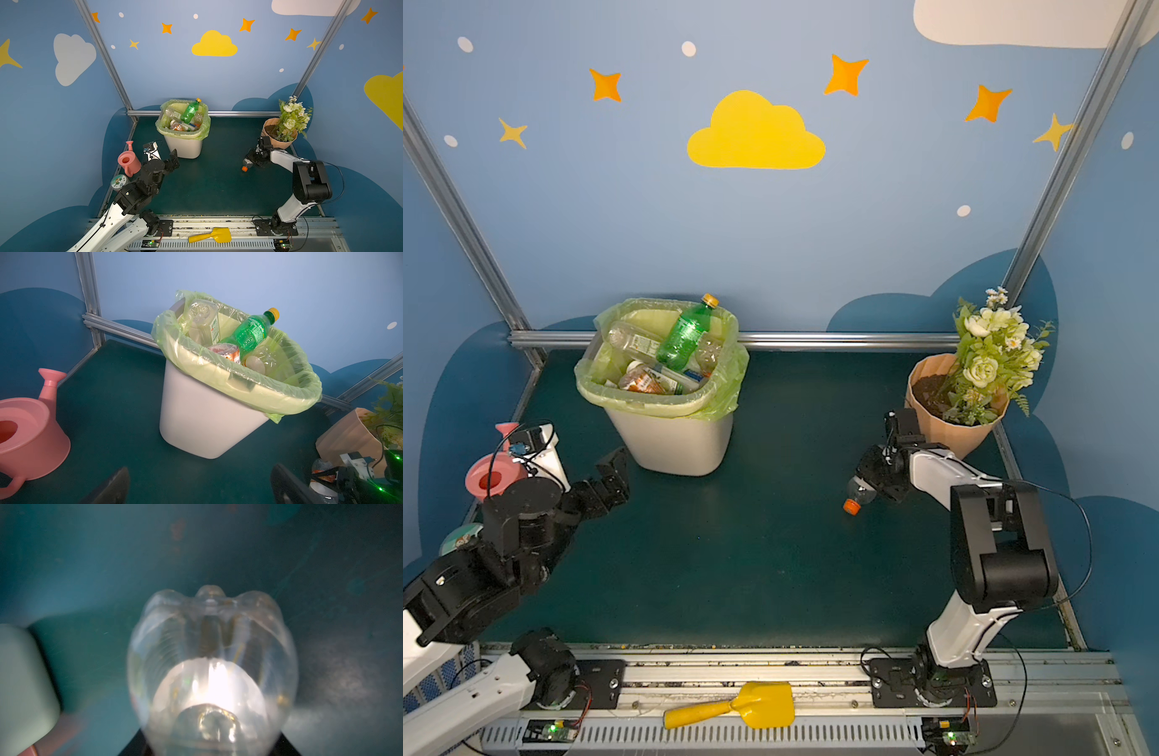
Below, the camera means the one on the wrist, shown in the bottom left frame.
I want to know how far pixel column 134, row 625 is from the camera. Use a full sentence. The z-distance from the camera to pixel column 134, row 625 is 14.2 cm.
Which is at less depth: pixel column 88, row 544 or pixel column 98, row 644? Use a full sentence. Of pixel column 88, row 544 and pixel column 98, row 644, the shallower in depth is pixel column 88, row 544.
Determine the distance from pixel column 342, row 742 to pixel column 314, row 735. Use a full sentence. The Euclidean distance from pixel column 342, row 742 to pixel column 314, row 735 measures 1.3 cm.
depth check: pixel column 81, row 710 vs pixel column 342, row 742, which is farther
Use a full sentence. Comparing pixel column 81, row 710 with pixel column 342, row 742, the object at greater depth is pixel column 81, row 710.
distance from camera to pixel column 314, row 735? Use a full sentence. The distance from the camera to pixel column 314, row 735 is 9.0 cm.
